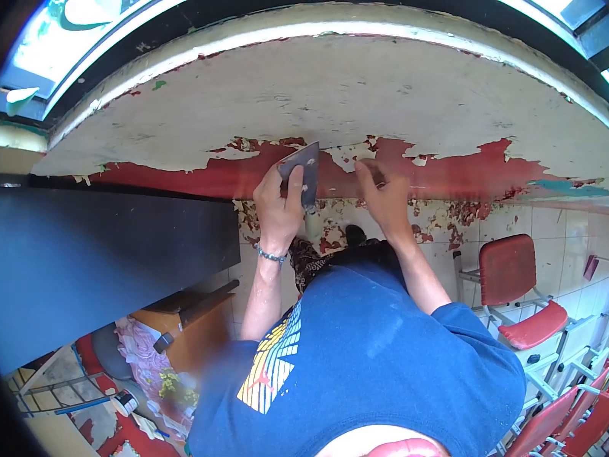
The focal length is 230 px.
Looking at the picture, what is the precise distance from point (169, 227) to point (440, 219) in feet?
5.16

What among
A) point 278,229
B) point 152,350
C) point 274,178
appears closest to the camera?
point 274,178

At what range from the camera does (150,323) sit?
2.880 ft

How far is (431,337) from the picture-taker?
0.667 feet

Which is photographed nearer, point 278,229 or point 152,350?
point 278,229

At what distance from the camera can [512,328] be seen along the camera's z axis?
2.352 feet

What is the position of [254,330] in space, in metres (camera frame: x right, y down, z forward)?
(-0.095, 0.187, 0.395)

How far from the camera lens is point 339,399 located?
0.17 metres

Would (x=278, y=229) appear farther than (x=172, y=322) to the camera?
No

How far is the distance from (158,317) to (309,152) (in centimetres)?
102.3

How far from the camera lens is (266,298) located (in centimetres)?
38.4

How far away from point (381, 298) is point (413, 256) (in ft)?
0.36

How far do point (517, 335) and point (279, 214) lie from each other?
3.927 ft

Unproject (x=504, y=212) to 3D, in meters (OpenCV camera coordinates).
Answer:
(1.505, -0.126, 1.284)

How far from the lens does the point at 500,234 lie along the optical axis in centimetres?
127.9

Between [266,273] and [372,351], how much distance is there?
0.682 feet

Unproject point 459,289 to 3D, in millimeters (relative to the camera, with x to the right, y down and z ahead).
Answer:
(1048, 421, 1298)

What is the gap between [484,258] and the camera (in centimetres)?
94.0

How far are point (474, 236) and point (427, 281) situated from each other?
136.1 cm

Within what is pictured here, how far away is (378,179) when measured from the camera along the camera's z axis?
383 mm

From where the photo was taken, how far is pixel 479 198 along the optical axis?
4.358 feet

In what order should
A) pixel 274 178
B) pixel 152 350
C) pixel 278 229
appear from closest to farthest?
pixel 274 178, pixel 278 229, pixel 152 350
